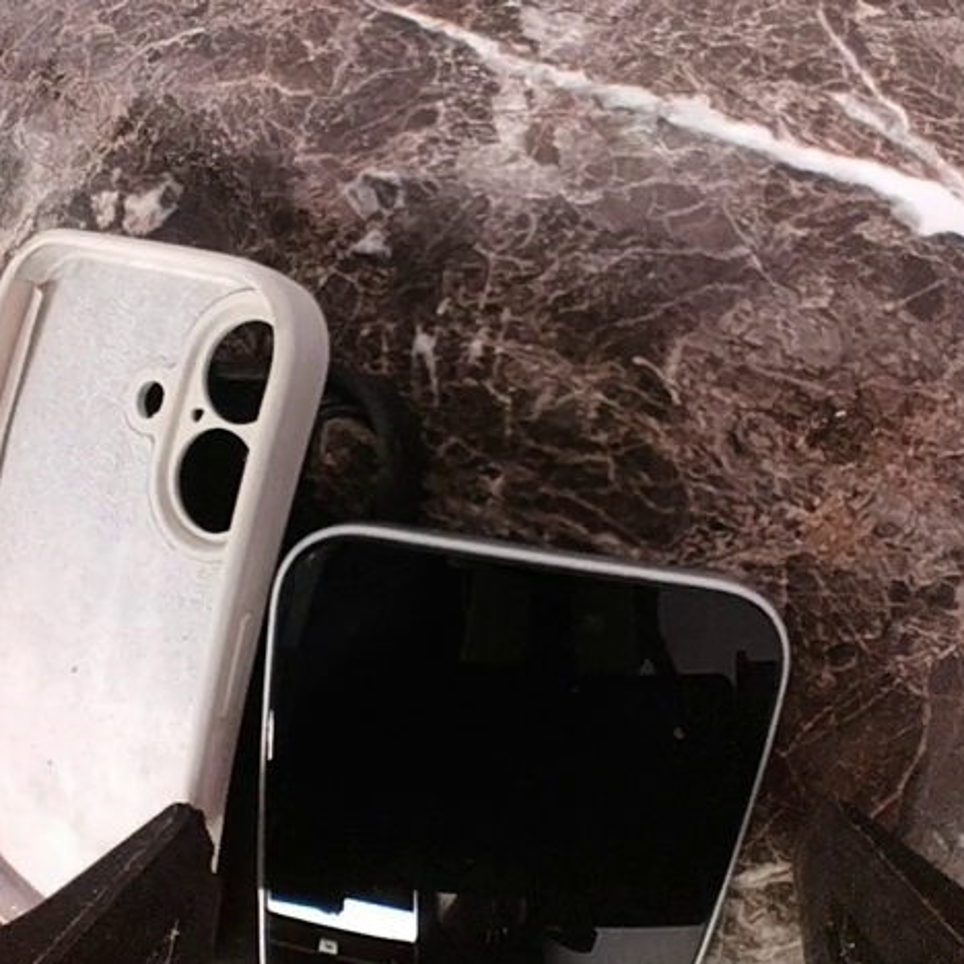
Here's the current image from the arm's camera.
Question: What are the components, in centimeters, of the vector that starts at the fingertips and ends at the black phone? Use camera axes x right, y down, z forward.
Answer: (0.1, -1.9, -0.2)

